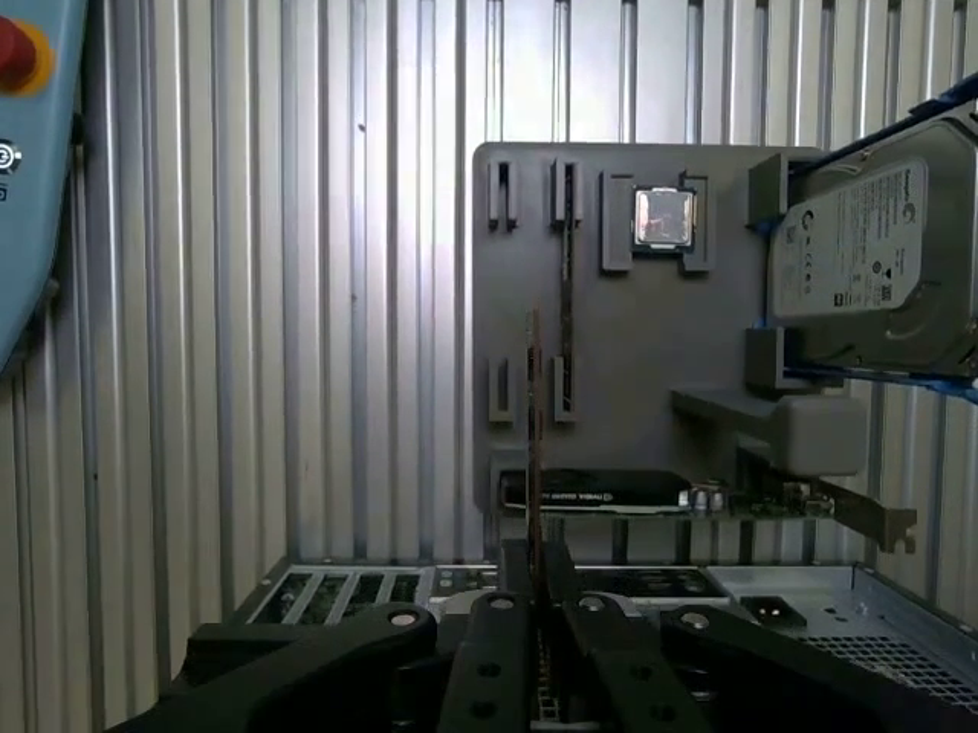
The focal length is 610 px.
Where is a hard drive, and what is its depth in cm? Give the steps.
Pixel: (871, 266)
Opposite edges: (872, 145), (872, 370)
Span in pixels = 370 − 145 = 225 px
Physical span ≈ 9.8 cm
Depth = focal length × physical span ÷ span in pixels = 610 × 9.8 ÷ 225 = 26.6 cm
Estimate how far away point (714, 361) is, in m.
0.355
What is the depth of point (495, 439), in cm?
35.4
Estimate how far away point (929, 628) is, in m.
0.300
